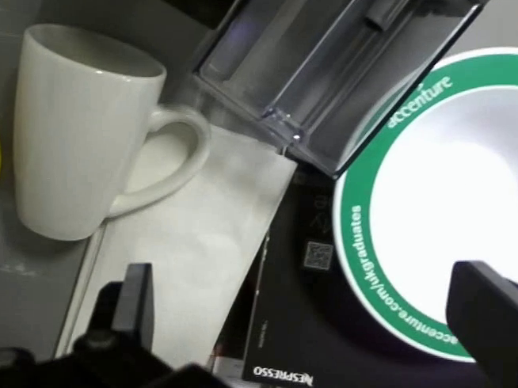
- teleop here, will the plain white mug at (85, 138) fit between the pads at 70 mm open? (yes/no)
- no
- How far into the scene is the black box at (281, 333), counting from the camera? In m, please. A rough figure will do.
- about 0.33 m
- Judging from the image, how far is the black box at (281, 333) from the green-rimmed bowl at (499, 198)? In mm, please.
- about 145 mm
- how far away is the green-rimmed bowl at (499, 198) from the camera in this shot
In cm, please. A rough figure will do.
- about 30 cm
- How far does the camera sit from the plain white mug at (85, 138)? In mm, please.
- about 262 mm
